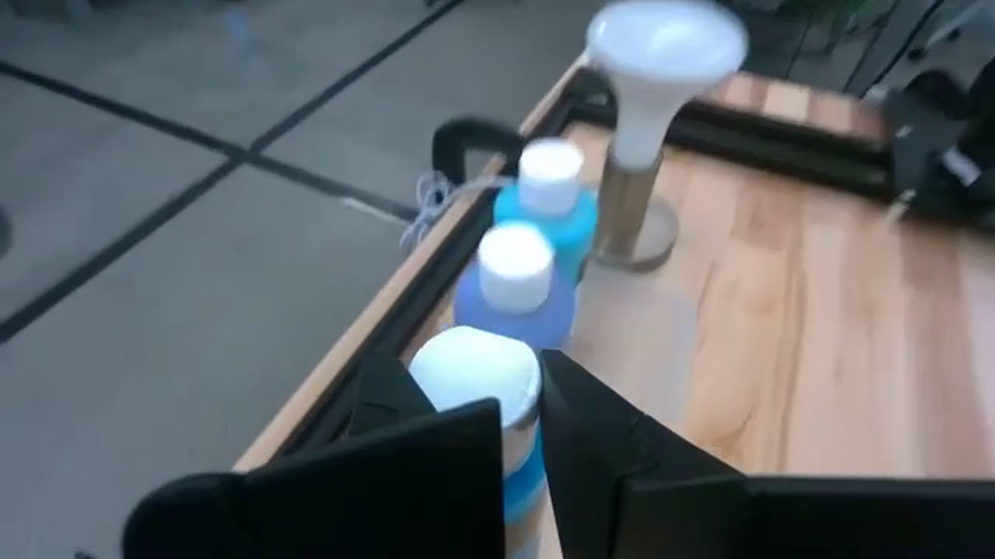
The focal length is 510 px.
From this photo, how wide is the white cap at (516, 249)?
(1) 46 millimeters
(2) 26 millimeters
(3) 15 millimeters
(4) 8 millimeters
2
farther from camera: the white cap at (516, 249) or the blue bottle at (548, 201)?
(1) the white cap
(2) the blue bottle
2
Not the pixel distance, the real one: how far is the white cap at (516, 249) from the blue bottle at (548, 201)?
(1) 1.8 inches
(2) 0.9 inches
1
